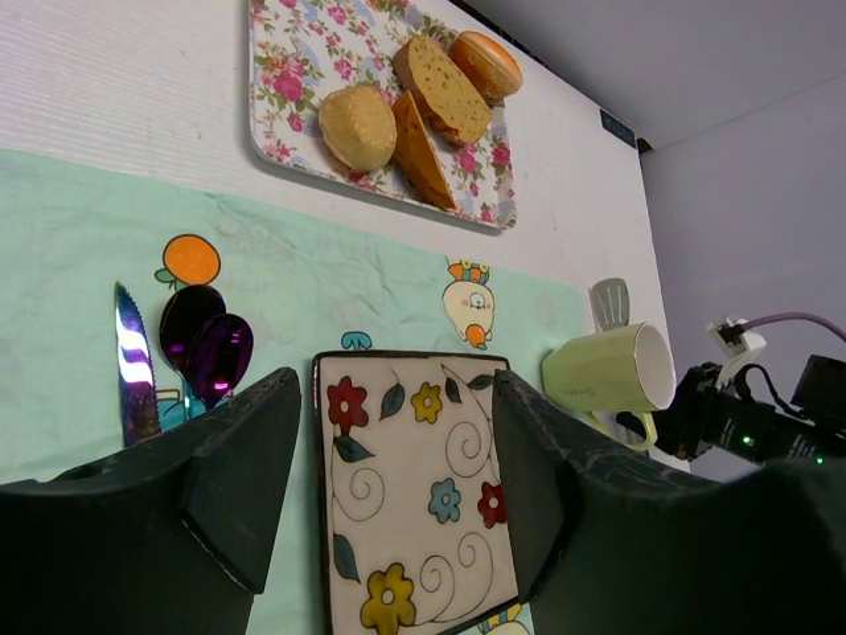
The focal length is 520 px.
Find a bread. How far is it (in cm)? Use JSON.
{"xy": [358, 127], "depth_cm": 39.3}
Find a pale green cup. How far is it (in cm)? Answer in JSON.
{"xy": [602, 371], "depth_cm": 48.5}
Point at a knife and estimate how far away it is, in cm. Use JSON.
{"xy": [132, 365], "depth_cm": 29.7}
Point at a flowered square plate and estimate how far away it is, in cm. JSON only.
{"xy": [410, 503], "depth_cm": 39.7}
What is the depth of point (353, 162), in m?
0.408
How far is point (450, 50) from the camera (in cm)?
54.7
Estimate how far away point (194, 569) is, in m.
0.079
